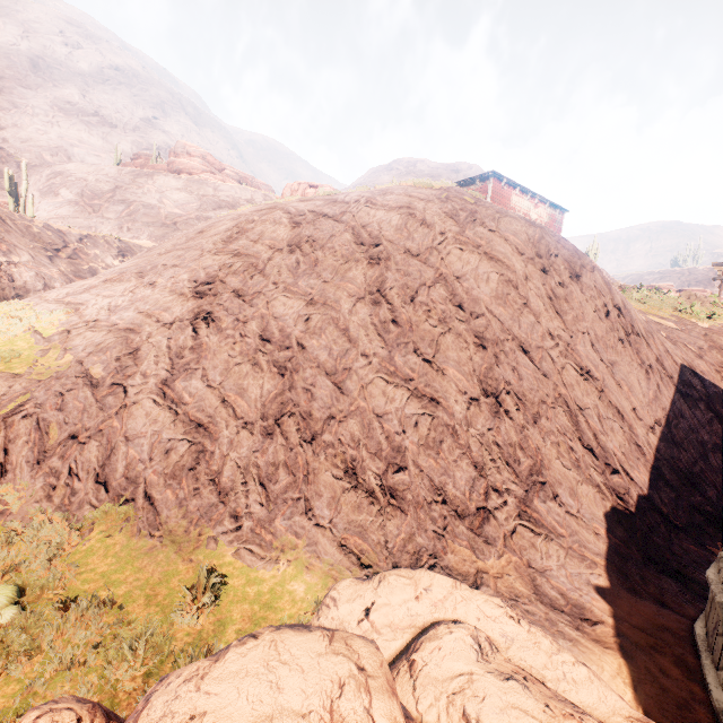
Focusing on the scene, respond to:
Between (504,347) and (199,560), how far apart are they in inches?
269

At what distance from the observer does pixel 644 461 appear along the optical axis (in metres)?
7.38

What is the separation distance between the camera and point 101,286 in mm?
10742

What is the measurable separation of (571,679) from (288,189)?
19.9 m

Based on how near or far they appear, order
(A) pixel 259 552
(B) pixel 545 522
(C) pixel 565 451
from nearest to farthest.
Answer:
(A) pixel 259 552 → (B) pixel 545 522 → (C) pixel 565 451

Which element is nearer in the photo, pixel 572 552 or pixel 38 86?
pixel 572 552

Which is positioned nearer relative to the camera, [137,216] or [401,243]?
[401,243]

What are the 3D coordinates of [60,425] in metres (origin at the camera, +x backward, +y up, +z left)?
(-6.05, -1.07, 5.04)

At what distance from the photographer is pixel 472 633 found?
2.20 meters

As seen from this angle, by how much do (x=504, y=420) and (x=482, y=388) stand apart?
0.76m

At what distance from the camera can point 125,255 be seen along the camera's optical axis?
31.6 metres

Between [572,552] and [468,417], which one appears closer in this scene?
[572,552]

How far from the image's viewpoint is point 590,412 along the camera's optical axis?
7488mm

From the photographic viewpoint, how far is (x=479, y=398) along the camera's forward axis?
7203mm

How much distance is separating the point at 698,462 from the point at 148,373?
11572 millimetres

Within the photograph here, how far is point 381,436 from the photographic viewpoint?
257 inches

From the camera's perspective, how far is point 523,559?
17.7 ft

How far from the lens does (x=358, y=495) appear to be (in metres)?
5.80

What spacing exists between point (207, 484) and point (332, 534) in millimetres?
2154

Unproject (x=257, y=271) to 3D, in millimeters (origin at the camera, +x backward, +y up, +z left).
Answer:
(-9570, 2378, 2766)

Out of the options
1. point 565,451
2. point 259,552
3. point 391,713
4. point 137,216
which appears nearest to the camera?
point 391,713

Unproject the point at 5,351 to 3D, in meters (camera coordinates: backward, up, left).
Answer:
(-7.14, 0.19, 7.04)

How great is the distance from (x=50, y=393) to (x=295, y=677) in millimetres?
7125
